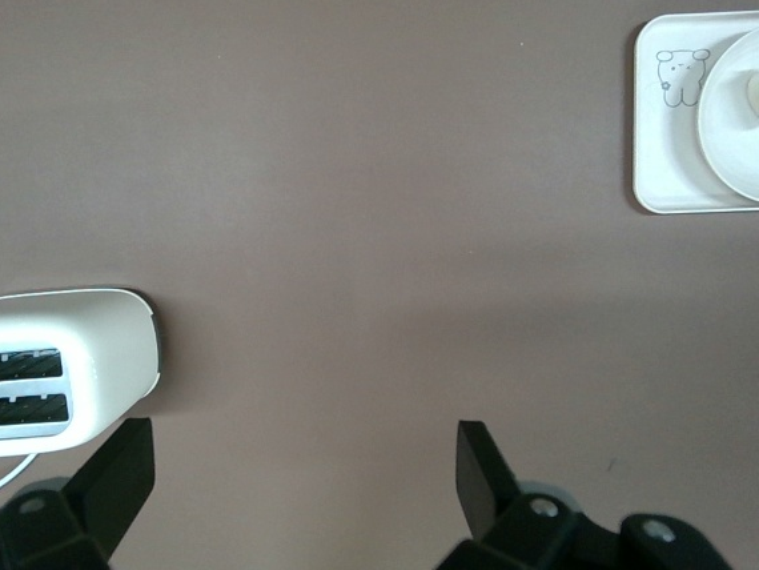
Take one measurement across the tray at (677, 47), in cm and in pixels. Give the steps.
Physical size ≈ 22.3 cm
Edge pixels: (696, 13), (696, 212)
Size in pixels = 212 − 13 = 199 px
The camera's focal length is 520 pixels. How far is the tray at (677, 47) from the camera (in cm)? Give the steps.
Distance from the camera = focal length × physical size ÷ size in pixels = 520 × 22.3 ÷ 199 = 58.3 cm
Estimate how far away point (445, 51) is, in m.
0.59
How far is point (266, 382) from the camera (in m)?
0.62
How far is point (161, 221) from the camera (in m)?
0.60
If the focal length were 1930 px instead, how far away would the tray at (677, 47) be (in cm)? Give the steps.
Distance from the camera = focal length × physical size ÷ size in pixels = 1930 × 22.3 ÷ 199 = 216.3 cm
